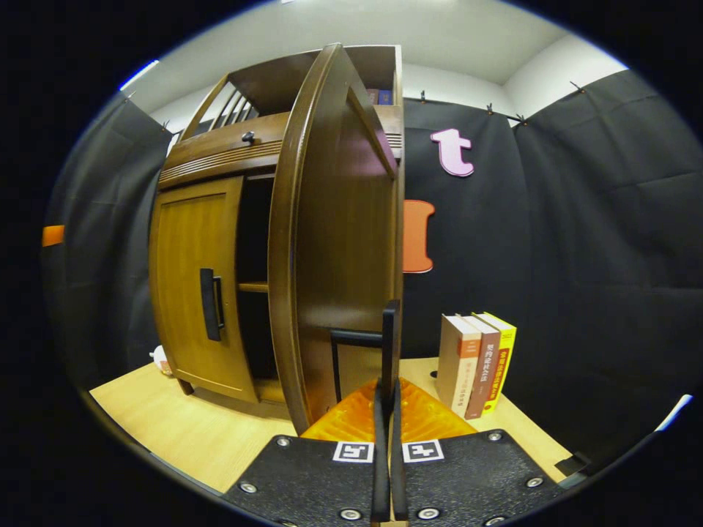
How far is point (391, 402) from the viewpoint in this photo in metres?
0.10

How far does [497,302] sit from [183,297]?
3.673ft

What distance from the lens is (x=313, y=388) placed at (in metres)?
0.13

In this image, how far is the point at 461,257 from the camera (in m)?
0.90

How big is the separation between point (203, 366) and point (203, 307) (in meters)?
0.20

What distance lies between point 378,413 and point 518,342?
1135 mm

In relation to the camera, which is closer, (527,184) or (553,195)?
(553,195)

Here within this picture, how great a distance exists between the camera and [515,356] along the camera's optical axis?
86.0 centimetres

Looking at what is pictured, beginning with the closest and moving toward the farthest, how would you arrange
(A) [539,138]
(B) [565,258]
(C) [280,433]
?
(C) [280,433], (B) [565,258], (A) [539,138]

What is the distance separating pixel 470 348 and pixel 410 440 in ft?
1.44

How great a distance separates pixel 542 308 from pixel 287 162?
44.58 inches

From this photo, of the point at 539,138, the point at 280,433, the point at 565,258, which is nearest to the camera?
the point at 280,433

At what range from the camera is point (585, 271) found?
55.9 cm

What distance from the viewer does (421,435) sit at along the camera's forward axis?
0.216 feet

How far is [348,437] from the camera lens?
0.07 m

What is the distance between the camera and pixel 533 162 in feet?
2.76

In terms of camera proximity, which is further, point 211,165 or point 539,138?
point 539,138

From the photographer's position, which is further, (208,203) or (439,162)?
(439,162)

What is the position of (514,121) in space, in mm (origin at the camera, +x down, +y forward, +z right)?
(-1017, 929, 950)

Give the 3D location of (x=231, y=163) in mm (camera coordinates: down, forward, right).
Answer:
(-225, 389, -249)

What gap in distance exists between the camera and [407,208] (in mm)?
908

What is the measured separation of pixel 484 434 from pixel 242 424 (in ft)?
1.98

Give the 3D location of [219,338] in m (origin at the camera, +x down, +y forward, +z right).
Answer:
(0.158, 0.380, -0.259)
